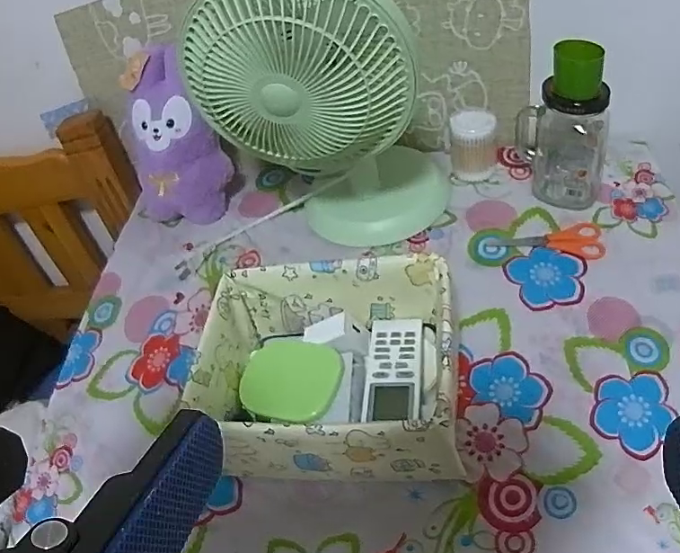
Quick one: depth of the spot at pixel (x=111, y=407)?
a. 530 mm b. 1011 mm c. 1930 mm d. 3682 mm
a

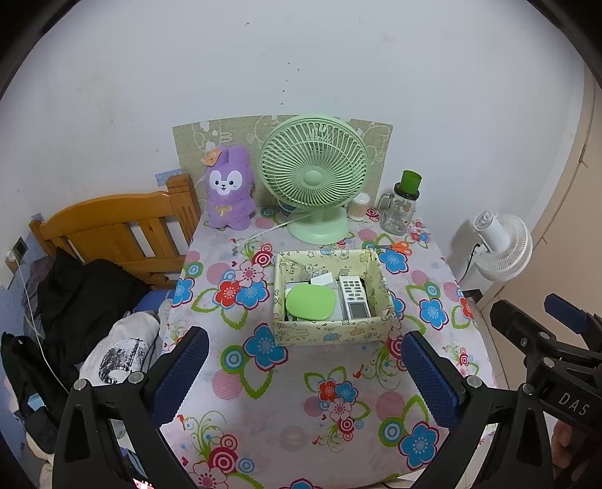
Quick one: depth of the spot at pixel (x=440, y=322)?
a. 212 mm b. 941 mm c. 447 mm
c

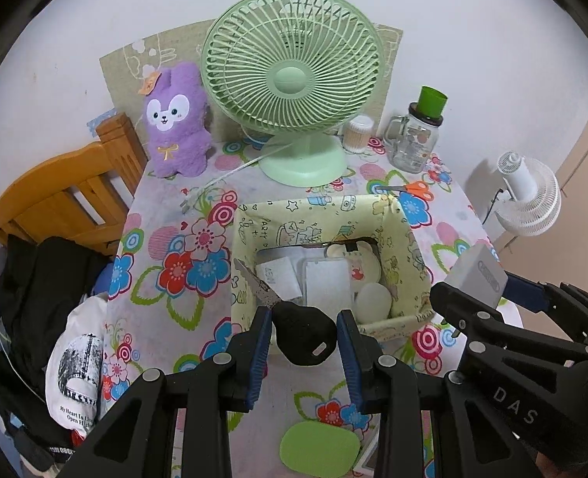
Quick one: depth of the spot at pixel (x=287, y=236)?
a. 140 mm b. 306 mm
b

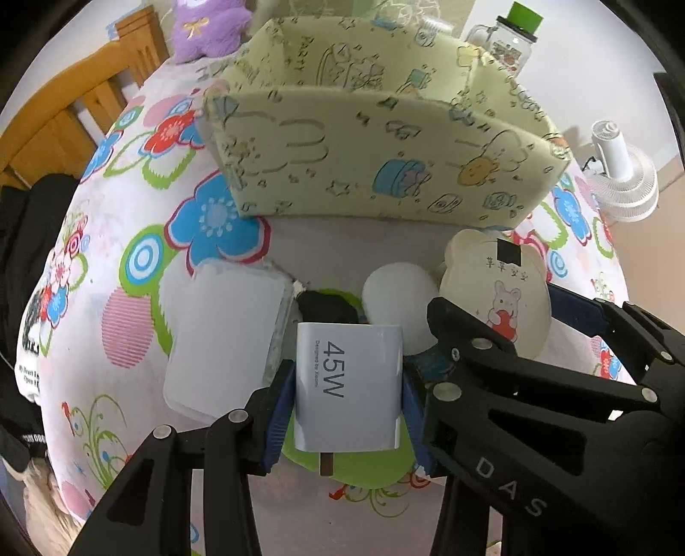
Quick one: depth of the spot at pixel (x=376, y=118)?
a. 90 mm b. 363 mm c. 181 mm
a

